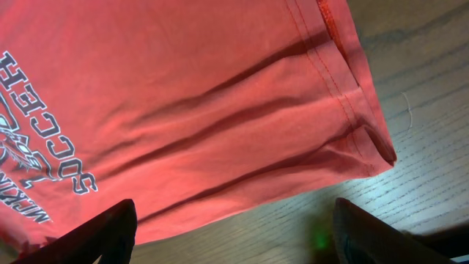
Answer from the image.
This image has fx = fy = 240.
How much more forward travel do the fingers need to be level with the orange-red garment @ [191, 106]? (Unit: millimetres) Looks like 152 millimetres.
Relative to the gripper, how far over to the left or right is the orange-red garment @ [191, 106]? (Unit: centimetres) Best guess: 4.1 centimetres to the left.
